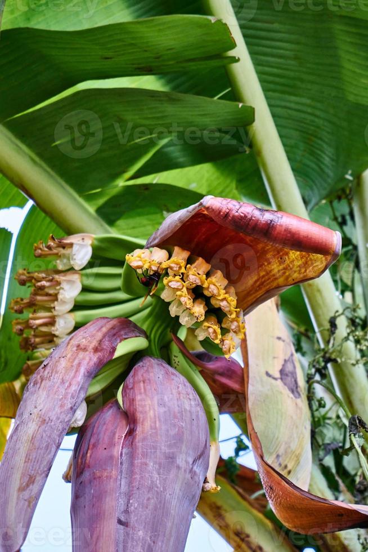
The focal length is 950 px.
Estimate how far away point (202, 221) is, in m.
0.768
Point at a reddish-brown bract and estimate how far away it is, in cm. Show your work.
Pixel: (251, 245)
Opposite edges: (161, 226), (332, 262)
Span in pixels = √((332 - 161)² + (262 - 226)²) = 175 px
Real span ≈ 14.3 cm
Distance = focal length · real span / span in pixels = 950 · 14.3 / 175 = 77.6 cm
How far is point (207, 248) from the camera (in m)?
0.795
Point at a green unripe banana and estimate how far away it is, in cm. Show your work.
Pixel: (111, 311)
Opposite edges: (74, 318), (150, 303)
Span in pixels = √((150 - 74)² + (318 - 303)²) = 77 px
Real span ≈ 7.3 cm
Distance = focal length · real span / span in pixels = 950 · 7.3 / 77 = 90.1 cm
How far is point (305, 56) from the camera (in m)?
1.026
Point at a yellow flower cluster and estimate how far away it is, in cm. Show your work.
Pixel: (192, 300)
Opposite edges: (136, 249), (242, 338)
Span in pixels = √((242 - 136)² + (338 - 249)²) = 138 px
Real span ≈ 11.5 cm
Distance = focal length · real span / span in pixels = 950 · 11.5 / 138 = 79.2 cm
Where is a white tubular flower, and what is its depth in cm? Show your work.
Pixel: (67, 250)
Opposite edges: (34, 251), (92, 250)
Span in pixels = √((92 - 34)² + (251 - 250)²) = 58 px
Real span ≈ 5.4 cm
Distance = focal length · real span / span in pixels = 950 · 5.4 / 58 = 88.4 cm
